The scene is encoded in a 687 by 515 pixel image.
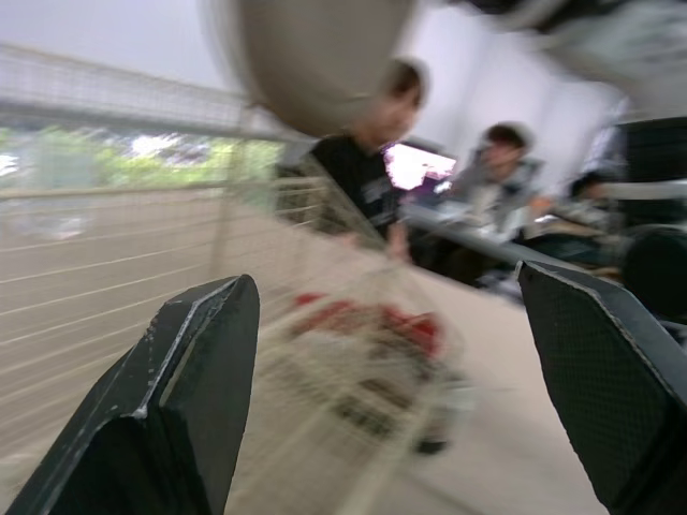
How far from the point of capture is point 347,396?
35.1cm

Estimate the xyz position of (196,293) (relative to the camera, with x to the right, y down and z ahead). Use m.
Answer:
(-0.028, 0.007, 0.078)

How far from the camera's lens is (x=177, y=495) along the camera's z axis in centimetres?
6.0

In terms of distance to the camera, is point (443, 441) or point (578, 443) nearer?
point (578, 443)

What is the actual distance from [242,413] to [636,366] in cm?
6.7

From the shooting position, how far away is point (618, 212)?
286 mm

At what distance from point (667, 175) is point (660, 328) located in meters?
0.257

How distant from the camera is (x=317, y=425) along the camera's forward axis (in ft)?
1.060

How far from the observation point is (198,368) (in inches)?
2.43

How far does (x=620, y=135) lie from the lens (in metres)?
0.275

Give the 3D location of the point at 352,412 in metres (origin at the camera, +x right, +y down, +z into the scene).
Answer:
(0.004, 0.129, 0.345)

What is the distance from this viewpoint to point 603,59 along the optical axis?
25.3 centimetres

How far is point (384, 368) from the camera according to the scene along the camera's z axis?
344 mm

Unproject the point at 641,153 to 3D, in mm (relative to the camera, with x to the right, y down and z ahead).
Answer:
(186, -64, 268)

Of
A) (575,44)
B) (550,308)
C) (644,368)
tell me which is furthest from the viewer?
(575,44)

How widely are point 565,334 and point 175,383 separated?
2.67 inches

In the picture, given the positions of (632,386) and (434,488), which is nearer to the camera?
(632,386)

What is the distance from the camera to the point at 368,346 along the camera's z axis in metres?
0.353

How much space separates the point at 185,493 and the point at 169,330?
0.93 inches

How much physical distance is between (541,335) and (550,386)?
0.010 m

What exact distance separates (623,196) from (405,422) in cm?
22.7

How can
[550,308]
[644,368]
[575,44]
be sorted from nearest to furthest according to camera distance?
[644,368]
[550,308]
[575,44]
